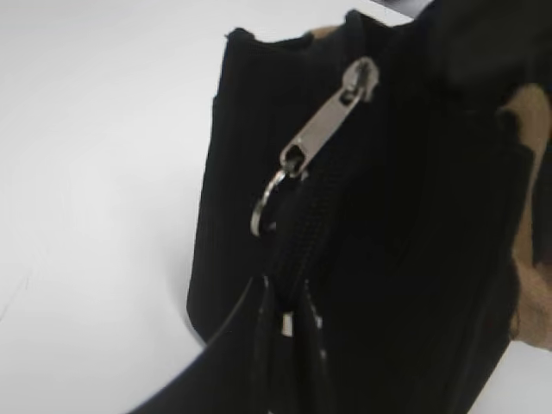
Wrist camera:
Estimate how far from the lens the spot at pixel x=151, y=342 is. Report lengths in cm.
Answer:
24 centimetres
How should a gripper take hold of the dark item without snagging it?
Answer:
Grip it gently, clear of the teeth
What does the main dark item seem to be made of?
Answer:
It seems to be made of soft black fabric.
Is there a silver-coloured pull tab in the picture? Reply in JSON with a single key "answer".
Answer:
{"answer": "yes"}
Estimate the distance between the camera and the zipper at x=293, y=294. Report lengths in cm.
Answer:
10 centimetres
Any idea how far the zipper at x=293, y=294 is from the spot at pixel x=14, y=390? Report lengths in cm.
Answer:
18 centimetres
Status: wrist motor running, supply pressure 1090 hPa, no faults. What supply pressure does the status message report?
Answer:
1090 hPa
